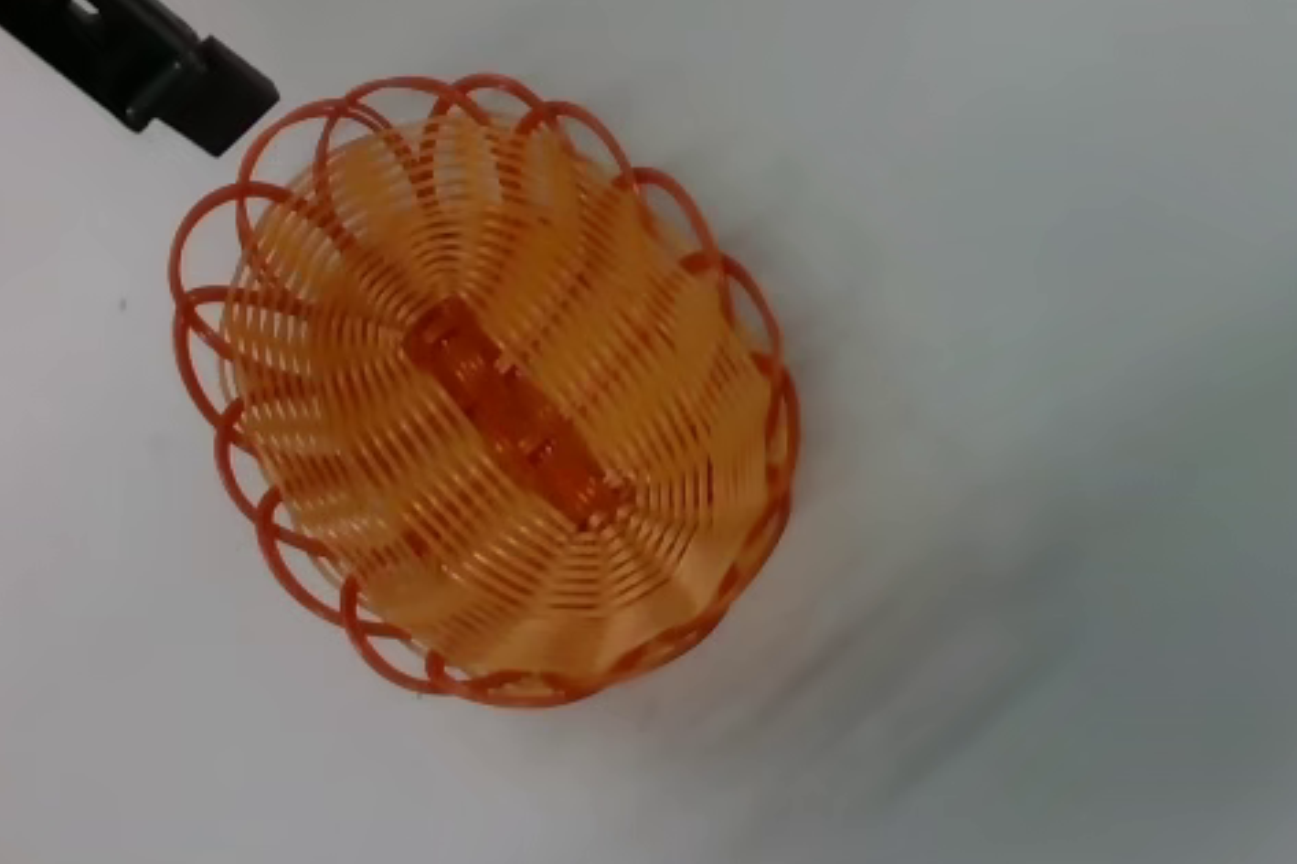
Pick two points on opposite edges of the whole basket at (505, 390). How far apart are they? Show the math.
Actual span ~ 14.7 cm
Edges: (324, 103), (654, 666)
Apparent span = sqrt((654 - 324)**2 + (666 - 103)**2) = 653 px
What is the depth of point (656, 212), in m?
0.37
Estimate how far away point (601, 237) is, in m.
0.35
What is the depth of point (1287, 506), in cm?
33.4
